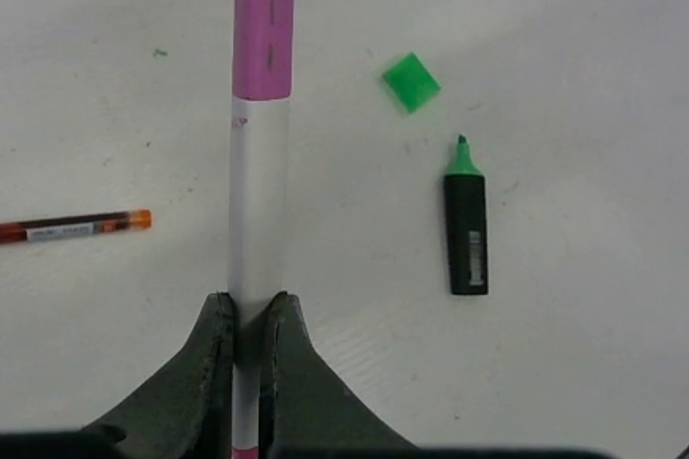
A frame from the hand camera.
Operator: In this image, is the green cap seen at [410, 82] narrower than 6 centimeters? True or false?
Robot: True
